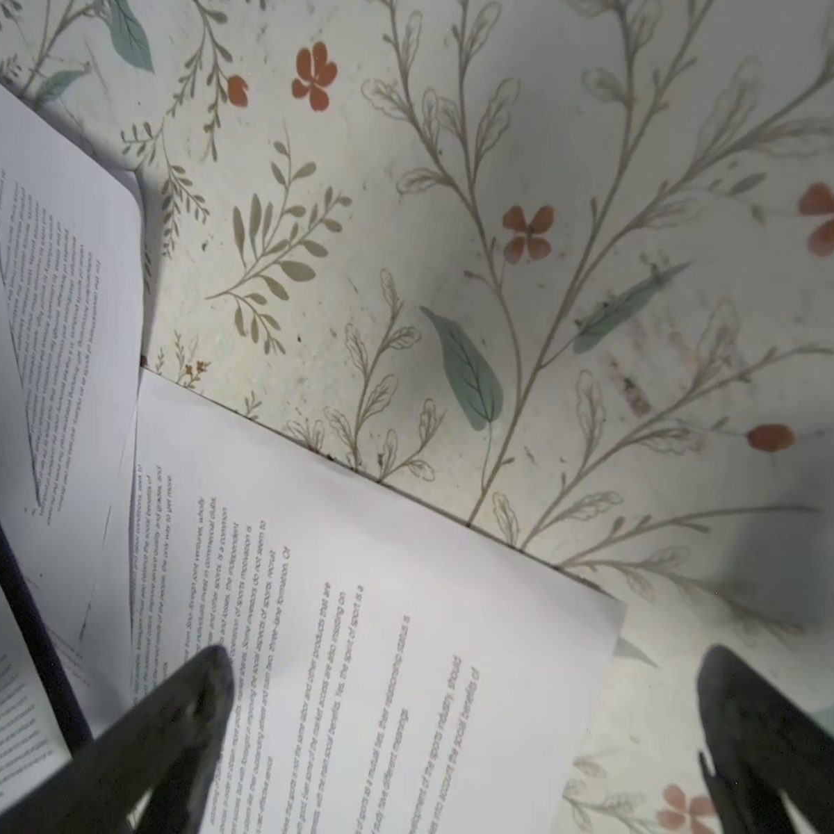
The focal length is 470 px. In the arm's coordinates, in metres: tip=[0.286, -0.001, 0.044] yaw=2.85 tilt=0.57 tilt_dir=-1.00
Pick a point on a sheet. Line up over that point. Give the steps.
Sheet: pixel (419, 652)
Going straight down, the gripper lands at: (521, 589)
Error right in the image: about -0.033 m
Error up in the image: about -0.027 m
Image right, in the arm's axes = (cos(yaw), sin(yaw)) = (cos(2.85), sin(2.85)) = (-0.958, 0.287)
Image up, in the arm's axes = (-sin(yaw), cos(yaw)) = (-0.287, -0.958)
Move = error right * image right + error up * image up = -0.033 * (-0.958, 0.287) + (-0.027) * (-0.287, -0.958) = (0.039, 0.016) m
New position = tip + move = (0.286, -0.001) + (0.039, 0.016) = (0.325, 0.015) m
Length of the move = sqrt(0.039^2 + 0.016^2) = 0.042 m
Lined up before moving (within 0.02 m)? 0.042 >= 0.02, so no
